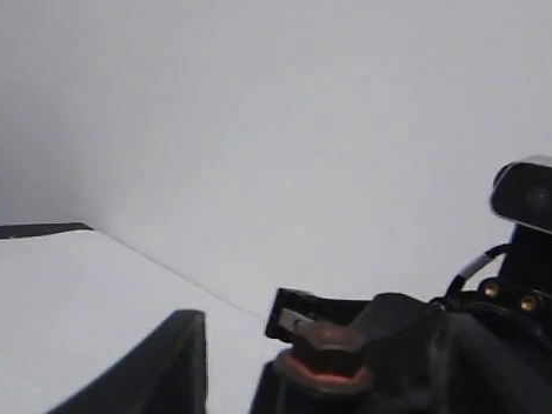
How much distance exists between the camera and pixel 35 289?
1.956ft

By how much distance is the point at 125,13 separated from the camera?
0.881 m

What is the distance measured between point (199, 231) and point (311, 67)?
0.287m

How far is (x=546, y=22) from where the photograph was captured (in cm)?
58.0

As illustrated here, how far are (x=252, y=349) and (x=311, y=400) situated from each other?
0.551 metres

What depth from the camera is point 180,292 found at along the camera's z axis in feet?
2.395

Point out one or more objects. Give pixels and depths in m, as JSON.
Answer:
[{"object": "bolt", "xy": [320, 353], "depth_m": 0.117}]

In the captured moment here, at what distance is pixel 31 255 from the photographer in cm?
66.3

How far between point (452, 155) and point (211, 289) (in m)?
0.357

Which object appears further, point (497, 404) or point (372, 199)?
point (372, 199)

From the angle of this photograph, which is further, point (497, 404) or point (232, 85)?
point (232, 85)

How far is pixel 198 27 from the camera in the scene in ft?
2.689

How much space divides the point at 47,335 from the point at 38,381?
0.070m

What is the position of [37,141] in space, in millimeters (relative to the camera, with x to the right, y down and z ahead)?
(-396, -109, 1003)

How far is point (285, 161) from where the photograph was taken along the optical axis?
77.0 cm

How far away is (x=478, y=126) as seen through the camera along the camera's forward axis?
2.069 ft

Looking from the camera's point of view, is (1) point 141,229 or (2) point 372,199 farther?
(1) point 141,229

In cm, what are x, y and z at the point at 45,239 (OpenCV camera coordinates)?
(-27.5, 3.9, 72.2)
